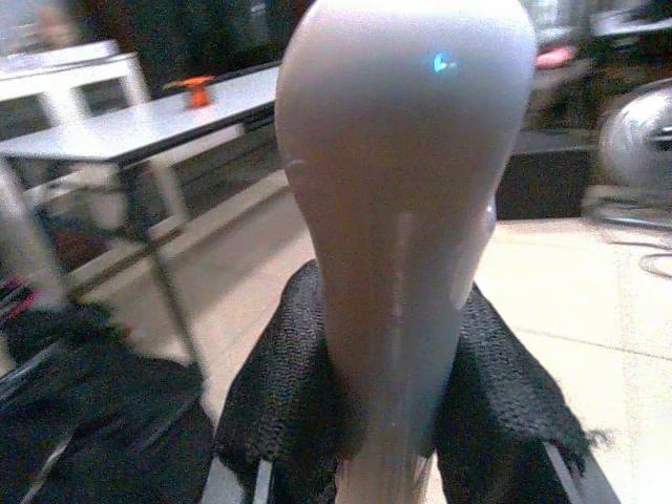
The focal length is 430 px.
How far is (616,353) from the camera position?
107.3 cm

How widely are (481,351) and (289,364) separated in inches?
1.16

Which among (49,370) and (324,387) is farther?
(49,370)

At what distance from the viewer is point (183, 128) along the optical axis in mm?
1008

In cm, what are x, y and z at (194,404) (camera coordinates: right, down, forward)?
(-29.0, 30.3, 85.3)

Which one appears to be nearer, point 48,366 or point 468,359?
point 468,359

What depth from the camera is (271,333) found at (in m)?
0.069

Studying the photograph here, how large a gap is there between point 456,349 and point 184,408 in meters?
0.877

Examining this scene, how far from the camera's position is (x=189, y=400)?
84.2 cm

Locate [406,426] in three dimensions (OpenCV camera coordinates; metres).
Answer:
(0.010, 0.027, 0.066)

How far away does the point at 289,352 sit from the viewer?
6.3 cm

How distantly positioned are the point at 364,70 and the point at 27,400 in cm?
108.1

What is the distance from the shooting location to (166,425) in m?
0.792

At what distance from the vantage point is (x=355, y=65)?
0.192 feet

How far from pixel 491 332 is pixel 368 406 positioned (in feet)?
0.075

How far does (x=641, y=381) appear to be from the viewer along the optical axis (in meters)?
0.995

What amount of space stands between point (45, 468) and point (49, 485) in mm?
27

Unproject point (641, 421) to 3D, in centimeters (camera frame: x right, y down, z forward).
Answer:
(63.9, 35.9, 91.2)

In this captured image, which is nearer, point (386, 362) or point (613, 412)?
point (386, 362)

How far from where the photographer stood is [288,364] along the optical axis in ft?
0.201
